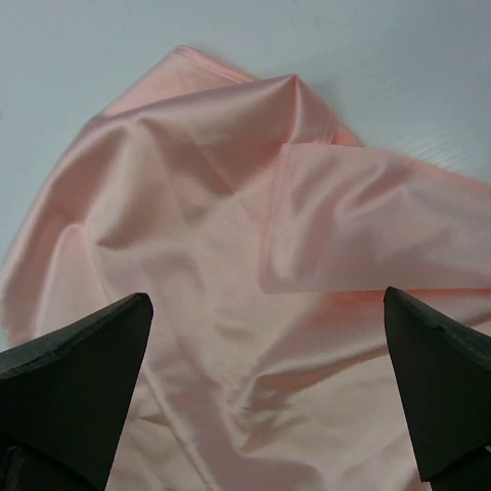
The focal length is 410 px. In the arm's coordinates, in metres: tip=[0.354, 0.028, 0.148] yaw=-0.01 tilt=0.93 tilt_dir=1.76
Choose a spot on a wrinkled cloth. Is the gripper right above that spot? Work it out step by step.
Wrinkled cloth: pixel (218, 193)
Going straight down, the gripper lands at: (319, 283)
Offset right in the image ≈ -0.071 m
Offset up in the image ≈ 0.061 m
Image right, in the arm's axes = (cos(yaw), sin(yaw)) = (cos(-0.01), sin(-0.01)) = (1.000, -0.010)
Image up, in the arm's axes = (-sin(yaw), cos(yaw)) = (0.010, 1.000)
Move = offset right · image right + offset up · image up = -0.071 · (1.000, -0.010) + 0.061 · (0.010, 1.000) = (-0.070, 0.062) m
Target = tip + move = (0.354, 0.028) + (-0.070, 0.062) = (0.284, 0.090) m
Length of the move = √((-0.070)² + 0.062²) = 0.094 m
Lined up (within 0.02 m)? 0.094 ≥ 0.02, so no
